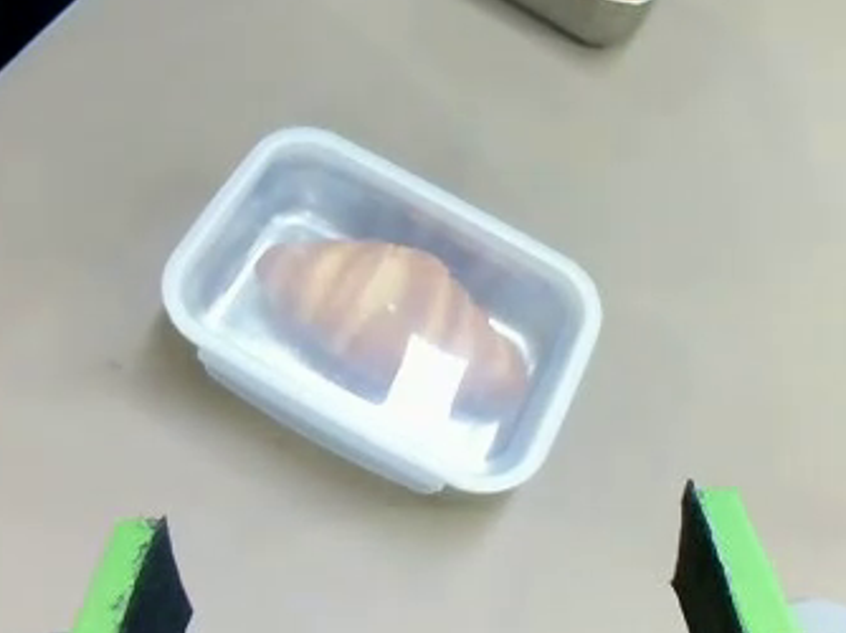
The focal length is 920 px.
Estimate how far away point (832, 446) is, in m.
0.504
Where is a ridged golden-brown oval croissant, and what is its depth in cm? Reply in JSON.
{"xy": [360, 294], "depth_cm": 44.2}
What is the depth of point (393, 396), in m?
0.455
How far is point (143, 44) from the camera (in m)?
0.542
